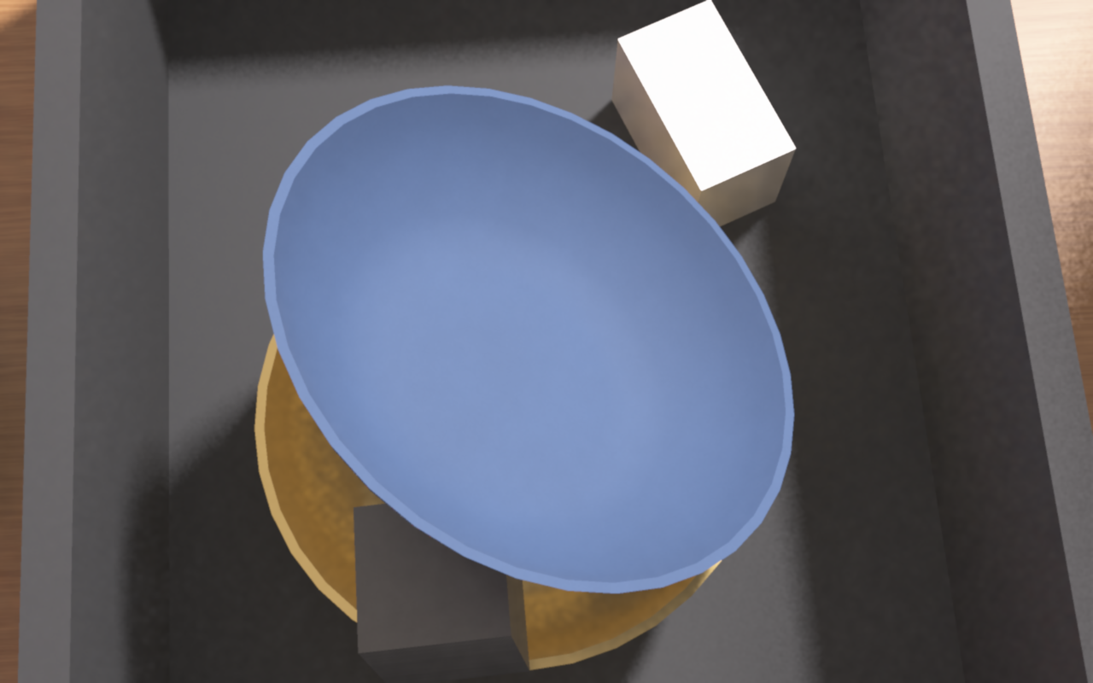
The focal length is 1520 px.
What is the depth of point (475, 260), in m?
0.479
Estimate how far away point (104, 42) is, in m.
0.495
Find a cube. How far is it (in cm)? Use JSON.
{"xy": [431, 606], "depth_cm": 42.9}
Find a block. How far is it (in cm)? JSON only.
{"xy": [701, 113], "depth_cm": 53.6}
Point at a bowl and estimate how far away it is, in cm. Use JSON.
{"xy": [528, 339], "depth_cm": 47.2}
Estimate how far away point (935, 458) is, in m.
0.542
